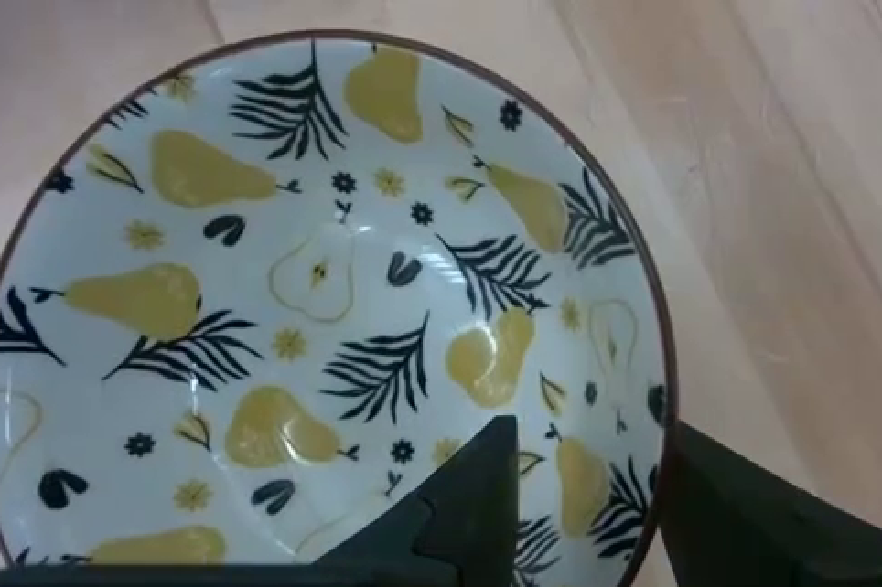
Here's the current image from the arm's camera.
how should u move the fingers to reach the pear-patterned bowl at x=308, y=311 (side, height, depth)
Use a full sentence.
=> The gripper-frame move from the fingertips to the pear-patterned bowl at x=308, y=311 is 2.3 in to the left, 0.5 in up and 1.2 in forward.
